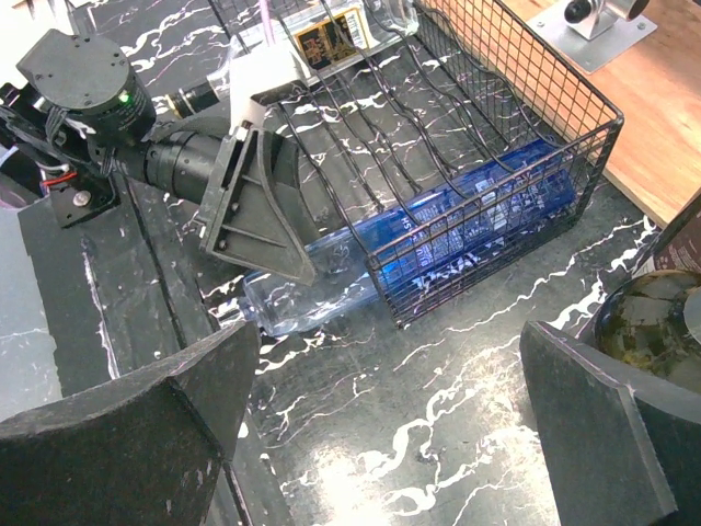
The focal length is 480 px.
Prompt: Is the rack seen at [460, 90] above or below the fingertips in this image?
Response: Above.

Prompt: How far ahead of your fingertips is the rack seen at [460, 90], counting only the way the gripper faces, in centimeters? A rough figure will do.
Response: 41 cm.

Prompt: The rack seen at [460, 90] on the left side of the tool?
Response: No

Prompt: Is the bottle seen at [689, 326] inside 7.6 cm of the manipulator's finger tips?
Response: No

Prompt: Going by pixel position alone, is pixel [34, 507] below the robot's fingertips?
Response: Yes.

